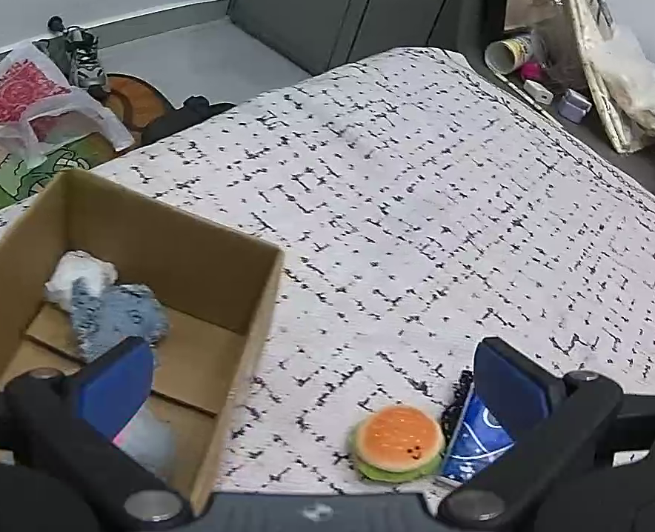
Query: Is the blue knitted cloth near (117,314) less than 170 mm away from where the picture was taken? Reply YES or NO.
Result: NO
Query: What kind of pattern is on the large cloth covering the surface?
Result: Small dark marks on white
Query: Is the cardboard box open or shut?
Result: The cardboard box is open at the top.
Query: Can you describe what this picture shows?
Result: A robot gripper's view of a patterned white cloth with a cardboard box holding fuzzy items, a toy burger and a blue packet on it, and assorted clutter in the background.
